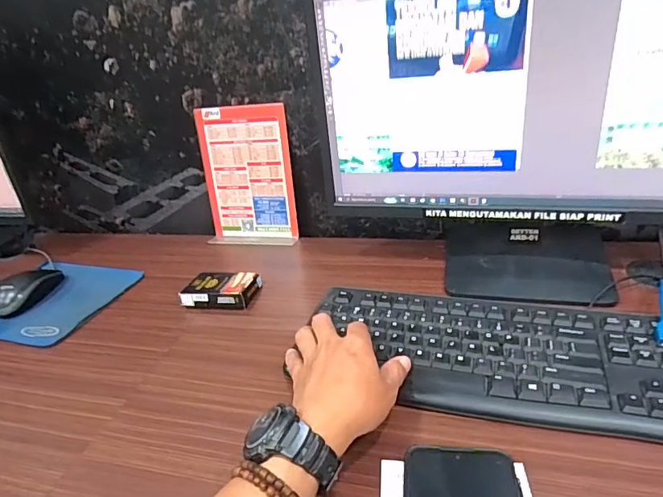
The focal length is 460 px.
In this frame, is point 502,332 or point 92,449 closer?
point 92,449

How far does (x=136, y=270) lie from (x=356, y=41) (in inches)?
18.38

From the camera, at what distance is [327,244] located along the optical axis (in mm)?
728

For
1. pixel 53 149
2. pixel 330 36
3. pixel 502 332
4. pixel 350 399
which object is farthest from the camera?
pixel 53 149

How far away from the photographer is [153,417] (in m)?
0.437

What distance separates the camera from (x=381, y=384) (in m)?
0.359

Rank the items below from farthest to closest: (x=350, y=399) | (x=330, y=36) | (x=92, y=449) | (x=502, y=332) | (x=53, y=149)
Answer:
(x=53, y=149), (x=330, y=36), (x=502, y=332), (x=92, y=449), (x=350, y=399)

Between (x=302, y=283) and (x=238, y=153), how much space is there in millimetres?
247

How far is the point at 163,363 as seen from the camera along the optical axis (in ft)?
1.662

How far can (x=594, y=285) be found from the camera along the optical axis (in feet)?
1.741

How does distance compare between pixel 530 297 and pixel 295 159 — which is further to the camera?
pixel 295 159

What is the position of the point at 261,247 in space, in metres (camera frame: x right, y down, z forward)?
(-0.115, -0.002, 0.752)

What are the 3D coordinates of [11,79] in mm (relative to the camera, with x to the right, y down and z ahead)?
(-555, -294, 795)

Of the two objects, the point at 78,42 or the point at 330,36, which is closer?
the point at 330,36

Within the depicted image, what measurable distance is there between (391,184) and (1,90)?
721mm

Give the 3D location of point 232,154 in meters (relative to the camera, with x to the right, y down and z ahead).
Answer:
(-0.159, -0.150, 0.732)

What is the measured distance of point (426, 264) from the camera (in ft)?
2.075

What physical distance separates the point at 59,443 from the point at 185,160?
1.598 ft

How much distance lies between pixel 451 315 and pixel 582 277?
0.183 metres

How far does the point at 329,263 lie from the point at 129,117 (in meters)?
0.421

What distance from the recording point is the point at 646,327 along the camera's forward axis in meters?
0.438

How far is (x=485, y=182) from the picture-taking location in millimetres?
545

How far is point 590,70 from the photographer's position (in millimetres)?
459
